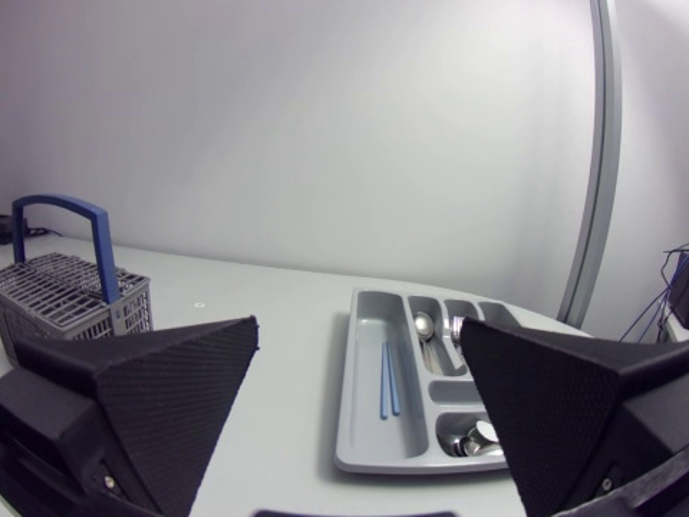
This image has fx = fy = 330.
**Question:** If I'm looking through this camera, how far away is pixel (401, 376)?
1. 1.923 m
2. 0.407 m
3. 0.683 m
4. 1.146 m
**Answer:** 2.

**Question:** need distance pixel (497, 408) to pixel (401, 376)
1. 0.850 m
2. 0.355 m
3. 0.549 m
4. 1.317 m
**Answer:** 2.

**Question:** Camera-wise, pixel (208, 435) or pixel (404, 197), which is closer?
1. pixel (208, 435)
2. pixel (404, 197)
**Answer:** 1.

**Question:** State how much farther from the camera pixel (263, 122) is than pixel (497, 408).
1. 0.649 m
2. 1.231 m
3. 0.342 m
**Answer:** 1.

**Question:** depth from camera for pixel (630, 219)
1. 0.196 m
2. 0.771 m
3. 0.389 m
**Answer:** 2.

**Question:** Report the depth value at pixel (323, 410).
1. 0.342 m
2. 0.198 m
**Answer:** 1.

